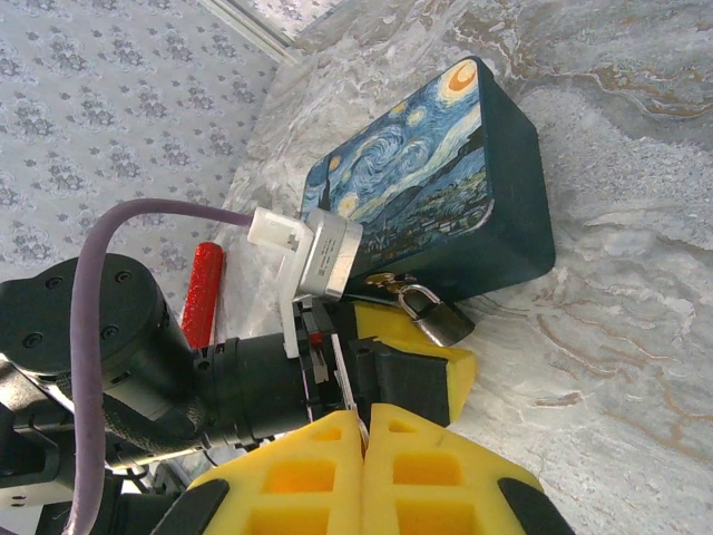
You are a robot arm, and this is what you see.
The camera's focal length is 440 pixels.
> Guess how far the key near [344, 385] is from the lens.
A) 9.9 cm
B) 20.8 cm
B) 20.8 cm
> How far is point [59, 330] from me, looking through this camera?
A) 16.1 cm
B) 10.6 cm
A) 16.1 cm
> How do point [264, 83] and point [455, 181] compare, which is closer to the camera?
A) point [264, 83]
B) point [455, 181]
B) point [455, 181]
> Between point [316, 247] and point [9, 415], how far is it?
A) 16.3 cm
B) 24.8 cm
A) 16.3 cm
